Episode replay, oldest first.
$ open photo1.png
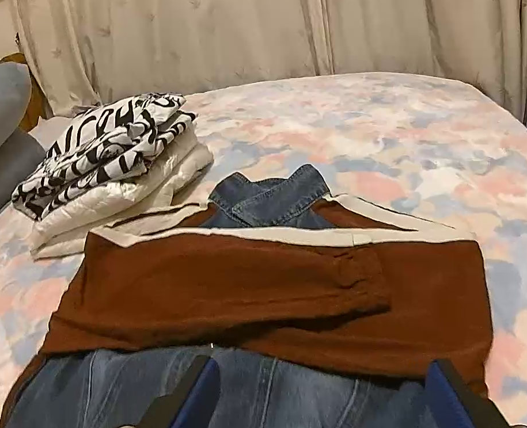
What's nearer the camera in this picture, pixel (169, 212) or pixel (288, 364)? Pixel (288, 364).
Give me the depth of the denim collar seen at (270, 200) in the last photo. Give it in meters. 0.606 meters.
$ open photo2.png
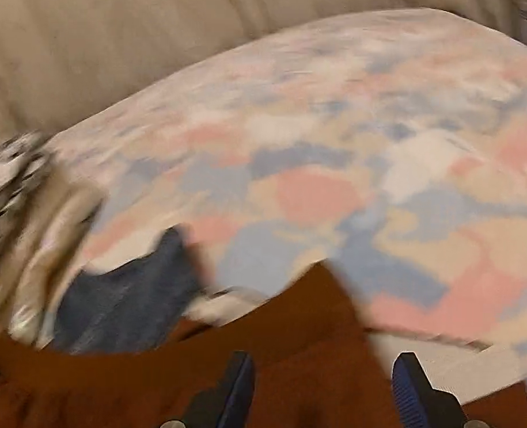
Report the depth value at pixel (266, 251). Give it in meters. 0.266 meters.
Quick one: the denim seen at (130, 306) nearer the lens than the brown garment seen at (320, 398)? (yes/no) No.
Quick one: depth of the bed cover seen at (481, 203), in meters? 0.231 meters.
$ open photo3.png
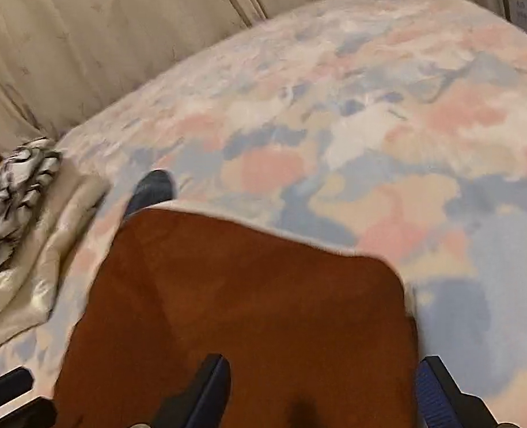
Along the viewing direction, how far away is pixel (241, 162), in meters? 0.405 meters.
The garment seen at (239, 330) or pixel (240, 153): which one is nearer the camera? The garment seen at (239, 330).
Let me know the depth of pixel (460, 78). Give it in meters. 0.360 meters.
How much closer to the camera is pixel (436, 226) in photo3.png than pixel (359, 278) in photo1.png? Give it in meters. 0.195 meters.
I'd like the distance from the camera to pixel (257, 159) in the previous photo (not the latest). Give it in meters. 0.378 meters.
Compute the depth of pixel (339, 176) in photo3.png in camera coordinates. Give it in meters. 0.317 meters.
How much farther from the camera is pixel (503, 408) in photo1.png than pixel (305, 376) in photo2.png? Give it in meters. 0.078 meters.
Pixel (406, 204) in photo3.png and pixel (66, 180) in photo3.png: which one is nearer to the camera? Pixel (406, 204) in photo3.png.
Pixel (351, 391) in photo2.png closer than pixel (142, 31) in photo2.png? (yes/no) Yes.
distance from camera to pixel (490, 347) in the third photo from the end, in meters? 0.314 meters.
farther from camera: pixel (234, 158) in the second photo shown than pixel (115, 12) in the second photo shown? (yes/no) No.
